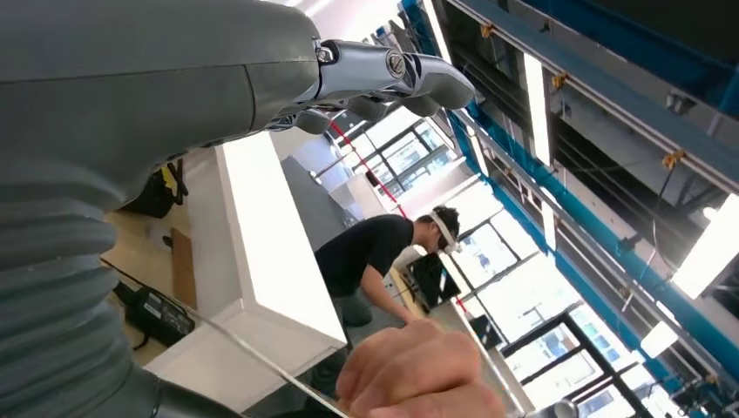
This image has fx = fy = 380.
Estimate the camera's range to point (130, 320).
54.8 centimetres

